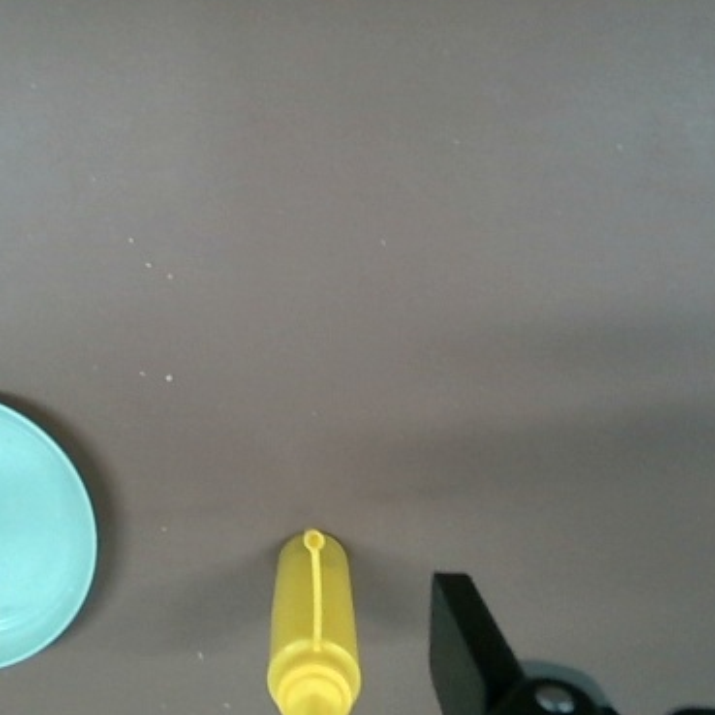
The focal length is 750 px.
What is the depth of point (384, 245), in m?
0.489
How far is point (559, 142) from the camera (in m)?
0.475
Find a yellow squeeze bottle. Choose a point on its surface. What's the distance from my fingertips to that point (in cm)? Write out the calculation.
Where the fingertips would meet: pixel (219, 588), depth ≈ 16.4 cm
Yellow squeeze bottle: pixel (312, 669), depth ≈ 38.0 cm
Ahead = object depth - fingertip depth = 38.0 - 16.4 = 21.6 cm
Right of the fingertips ≈ 3.3 cm
Down from the fingertips ≈ 12.0 cm
Straight-line distance = sqrt(ahead^2 + right^2 + down^2) = sqrt(21.6^2 + 3.3^2 + 12.0^2) = 24.9 cm
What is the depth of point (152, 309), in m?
0.502
